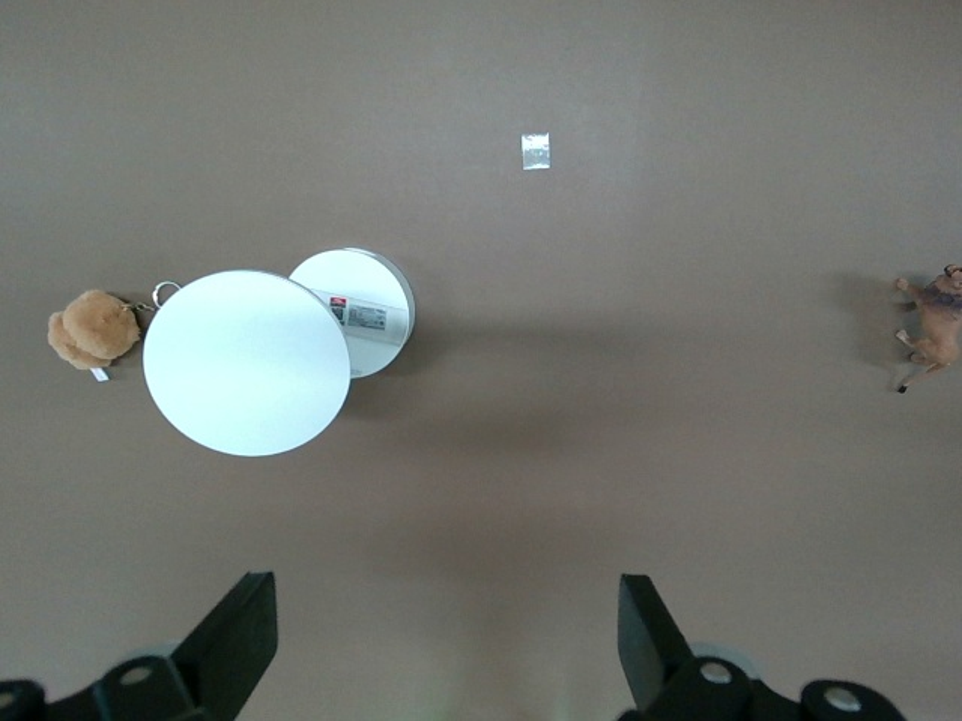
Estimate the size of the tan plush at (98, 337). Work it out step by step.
True span ≈ 6.1 cm
Endpoints: (72, 302), (114, 358)
Span in the image = √((114 − 72)² + (358 − 302)²) = 70 px
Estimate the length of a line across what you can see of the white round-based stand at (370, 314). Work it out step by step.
True span ≈ 10.8 cm
Endpoints: (331, 251), (396, 356)
Span in the image = √((396 − 331)² + (356 − 251)²) = 123 px
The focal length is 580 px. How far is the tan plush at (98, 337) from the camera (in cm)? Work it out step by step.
Depth = focal length × true span ÷ span in the image = 580 × 6.1 ÷ 70 = 50.5 cm
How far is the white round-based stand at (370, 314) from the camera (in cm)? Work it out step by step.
Depth = focal length × true span ÷ span in the image = 580 × 10.8 ÷ 123 = 50.9 cm
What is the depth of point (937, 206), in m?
0.520
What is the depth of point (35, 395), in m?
0.582
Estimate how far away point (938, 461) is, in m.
0.583
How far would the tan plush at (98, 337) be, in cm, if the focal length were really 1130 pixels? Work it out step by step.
Depth = focal length × true span ÷ span in the image = 1130 × 6.1 ÷ 70 = 98.5 cm
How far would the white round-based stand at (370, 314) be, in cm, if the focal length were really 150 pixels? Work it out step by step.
Depth = focal length × true span ÷ span in the image = 150 × 10.8 ÷ 123 = 13.2 cm
